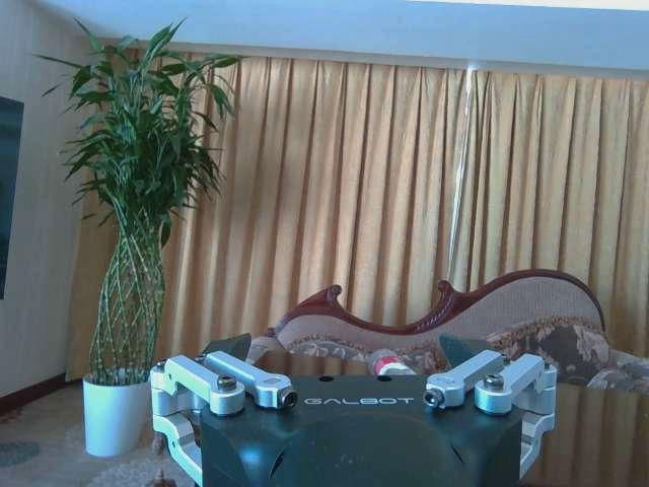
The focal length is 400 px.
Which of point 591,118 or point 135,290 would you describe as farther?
point 591,118

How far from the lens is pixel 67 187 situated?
2.58 meters

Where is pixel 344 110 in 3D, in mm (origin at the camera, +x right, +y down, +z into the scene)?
(122, -934, 2684)

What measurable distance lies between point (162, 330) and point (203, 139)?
1304 mm

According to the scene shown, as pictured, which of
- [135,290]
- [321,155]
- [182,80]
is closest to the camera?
[135,290]

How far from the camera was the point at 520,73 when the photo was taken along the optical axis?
2632 millimetres

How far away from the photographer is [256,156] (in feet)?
8.86

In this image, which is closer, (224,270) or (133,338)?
(133,338)

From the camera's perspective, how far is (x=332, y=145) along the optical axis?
267.0 centimetres

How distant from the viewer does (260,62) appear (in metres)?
2.72

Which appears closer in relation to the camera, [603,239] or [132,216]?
[132,216]

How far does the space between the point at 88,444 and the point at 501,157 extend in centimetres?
286.7

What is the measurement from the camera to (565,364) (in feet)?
5.59

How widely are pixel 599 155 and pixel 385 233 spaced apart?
1487mm

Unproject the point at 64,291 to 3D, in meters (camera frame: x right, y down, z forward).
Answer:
(-1.746, 0.286, 2.641)

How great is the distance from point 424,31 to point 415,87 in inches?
20.91

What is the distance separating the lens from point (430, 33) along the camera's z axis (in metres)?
2.15

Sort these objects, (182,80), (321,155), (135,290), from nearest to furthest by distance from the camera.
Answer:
1. (135,290)
2. (182,80)
3. (321,155)

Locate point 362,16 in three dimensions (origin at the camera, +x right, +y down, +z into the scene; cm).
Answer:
(18.6, -118.9, 203.1)

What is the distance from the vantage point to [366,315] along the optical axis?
8.469ft

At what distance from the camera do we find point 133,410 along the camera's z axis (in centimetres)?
195.3

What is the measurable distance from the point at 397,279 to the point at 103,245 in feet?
6.55

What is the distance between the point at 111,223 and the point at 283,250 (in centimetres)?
117.9
